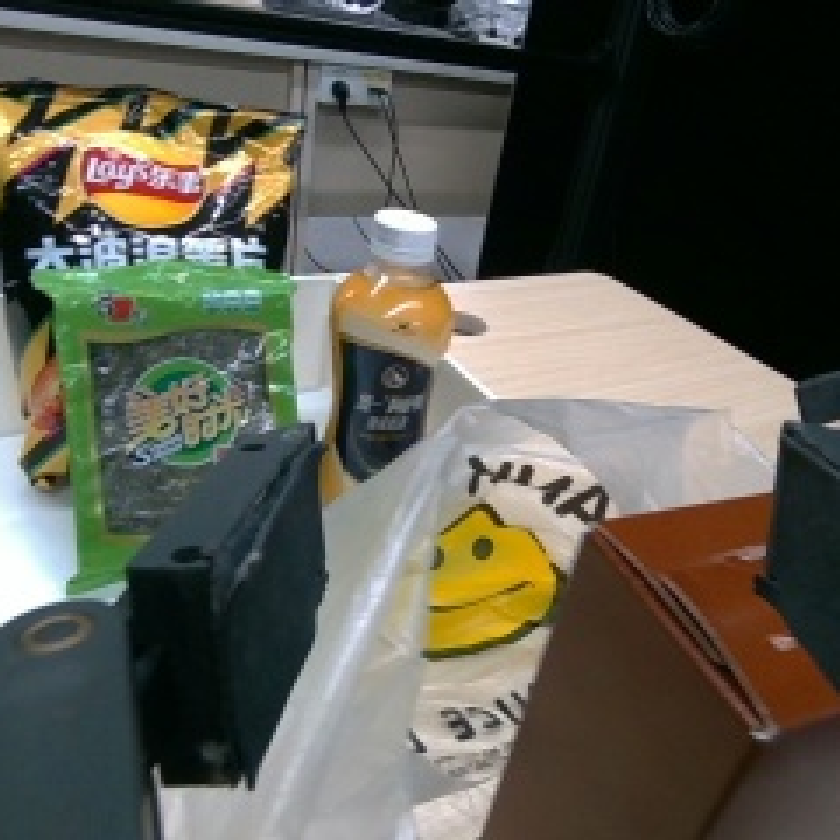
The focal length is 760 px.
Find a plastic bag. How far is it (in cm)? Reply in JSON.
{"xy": [344, 701], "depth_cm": 16.7}
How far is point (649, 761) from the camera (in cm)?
13.2
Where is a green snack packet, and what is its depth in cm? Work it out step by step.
Position in the image: (173, 327)
Endpoints: (67, 431), (297, 405)
Span in the image = √((297 − 67)² + (431 − 405)²) = 231 px
Real span ≈ 10.1 cm
Distance = focal length × real span / span in the image = 760 × 10.1 / 231 = 33.2 cm
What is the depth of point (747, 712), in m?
0.113
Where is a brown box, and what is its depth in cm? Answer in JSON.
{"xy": [691, 740], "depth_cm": 12.3}
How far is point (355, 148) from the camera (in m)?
1.716
